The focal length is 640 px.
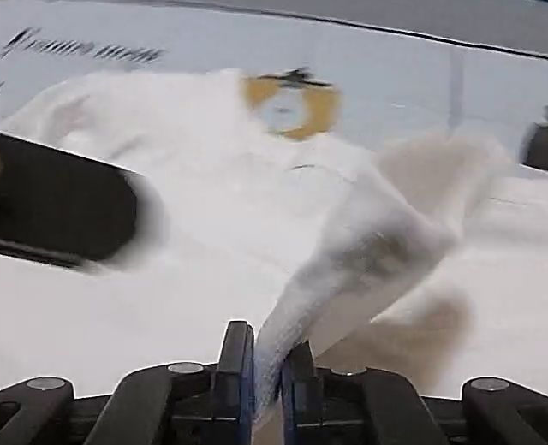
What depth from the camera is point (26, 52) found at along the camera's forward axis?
1.409ft

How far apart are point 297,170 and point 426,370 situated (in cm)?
12.9

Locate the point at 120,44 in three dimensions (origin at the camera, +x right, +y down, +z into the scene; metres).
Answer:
(-0.108, -0.125, 0.430)

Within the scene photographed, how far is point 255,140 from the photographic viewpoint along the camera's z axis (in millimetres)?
347

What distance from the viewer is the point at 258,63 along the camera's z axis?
16.13 inches

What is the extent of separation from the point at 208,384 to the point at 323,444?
0.022 meters

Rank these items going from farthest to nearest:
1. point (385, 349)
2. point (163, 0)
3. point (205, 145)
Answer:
1. point (163, 0)
2. point (205, 145)
3. point (385, 349)

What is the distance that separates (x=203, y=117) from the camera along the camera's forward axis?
351 mm

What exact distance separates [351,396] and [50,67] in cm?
37.9

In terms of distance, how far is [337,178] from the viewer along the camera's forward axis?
33.1 centimetres

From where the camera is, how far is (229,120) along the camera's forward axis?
0.353 m

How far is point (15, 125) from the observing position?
1.141 feet

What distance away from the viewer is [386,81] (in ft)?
1.293

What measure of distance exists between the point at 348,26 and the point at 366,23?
0.013 meters

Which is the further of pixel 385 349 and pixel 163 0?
pixel 163 0

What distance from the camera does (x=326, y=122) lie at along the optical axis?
369mm

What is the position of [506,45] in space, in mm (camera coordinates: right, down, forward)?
(167, -125, 425)

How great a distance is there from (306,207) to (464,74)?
163 mm

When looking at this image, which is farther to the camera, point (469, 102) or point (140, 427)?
point (469, 102)

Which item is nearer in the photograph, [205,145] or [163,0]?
[205,145]

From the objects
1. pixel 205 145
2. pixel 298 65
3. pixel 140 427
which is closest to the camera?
pixel 140 427

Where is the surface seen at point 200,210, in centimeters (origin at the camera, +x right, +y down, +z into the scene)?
(-3.6, -0.6, 31.5)

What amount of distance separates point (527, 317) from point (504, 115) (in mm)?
149
